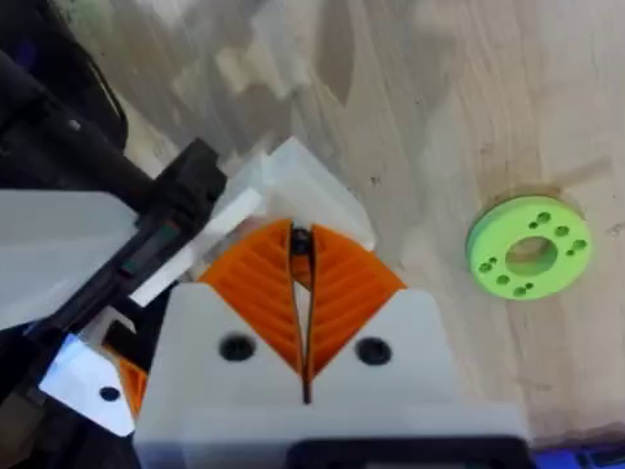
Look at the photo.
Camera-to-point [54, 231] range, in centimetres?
14.6
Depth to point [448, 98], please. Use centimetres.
33.8
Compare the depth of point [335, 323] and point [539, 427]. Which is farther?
point [539, 427]
